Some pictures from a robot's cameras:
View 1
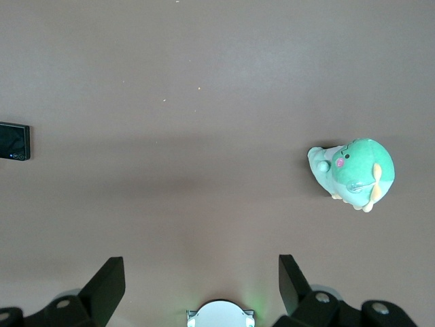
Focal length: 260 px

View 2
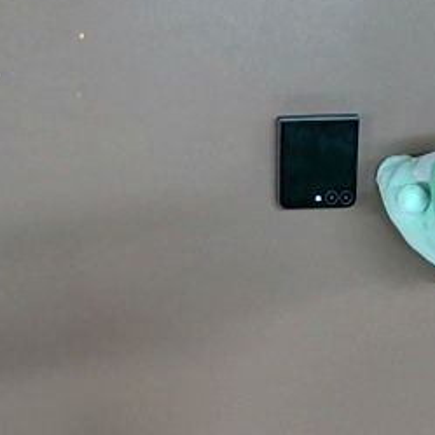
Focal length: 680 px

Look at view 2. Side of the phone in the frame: right.
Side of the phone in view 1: left.
